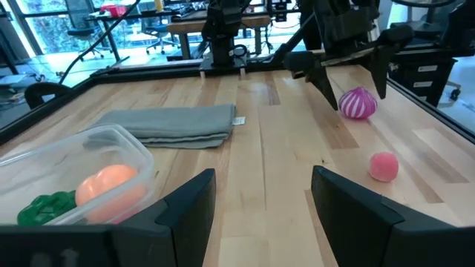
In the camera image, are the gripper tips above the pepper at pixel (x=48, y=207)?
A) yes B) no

A

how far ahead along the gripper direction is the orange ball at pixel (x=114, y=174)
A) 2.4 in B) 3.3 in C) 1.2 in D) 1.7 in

B

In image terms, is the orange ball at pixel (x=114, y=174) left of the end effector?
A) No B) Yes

B

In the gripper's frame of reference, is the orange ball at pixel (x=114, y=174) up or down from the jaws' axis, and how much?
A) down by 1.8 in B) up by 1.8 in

A

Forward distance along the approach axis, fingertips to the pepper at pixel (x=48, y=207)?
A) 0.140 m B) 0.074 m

B

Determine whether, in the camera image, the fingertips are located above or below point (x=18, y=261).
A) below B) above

B

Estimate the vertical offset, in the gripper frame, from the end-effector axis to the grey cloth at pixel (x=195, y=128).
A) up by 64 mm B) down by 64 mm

B

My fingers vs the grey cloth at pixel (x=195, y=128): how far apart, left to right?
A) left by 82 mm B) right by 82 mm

A

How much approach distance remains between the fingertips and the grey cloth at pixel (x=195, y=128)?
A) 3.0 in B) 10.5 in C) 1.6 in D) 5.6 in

B

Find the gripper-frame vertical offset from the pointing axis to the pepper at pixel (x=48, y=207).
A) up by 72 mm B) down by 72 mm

B

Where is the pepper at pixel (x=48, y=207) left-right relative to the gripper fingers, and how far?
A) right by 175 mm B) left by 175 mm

B

